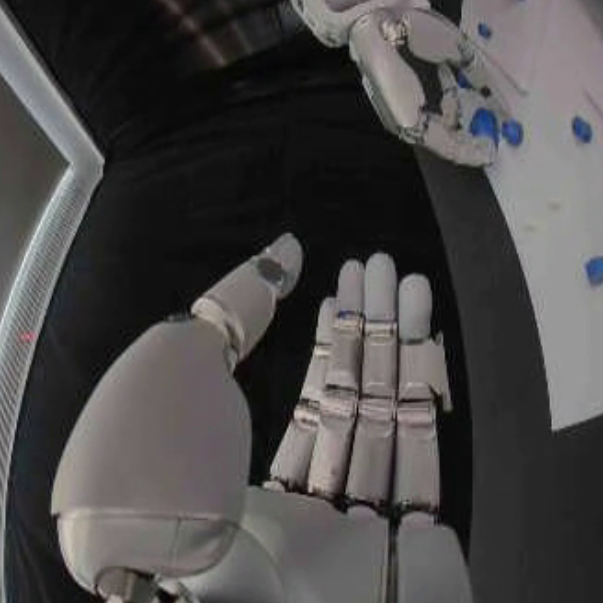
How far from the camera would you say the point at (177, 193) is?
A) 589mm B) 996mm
B) 996mm
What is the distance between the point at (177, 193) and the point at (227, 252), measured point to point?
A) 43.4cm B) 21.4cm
A) 43.4cm
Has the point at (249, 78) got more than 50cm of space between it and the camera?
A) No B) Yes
B) Yes
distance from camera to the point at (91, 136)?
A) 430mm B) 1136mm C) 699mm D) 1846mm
B) 1136mm
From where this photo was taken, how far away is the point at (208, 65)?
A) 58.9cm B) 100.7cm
B) 100.7cm
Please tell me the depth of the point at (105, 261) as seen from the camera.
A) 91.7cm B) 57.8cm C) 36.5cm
A) 91.7cm
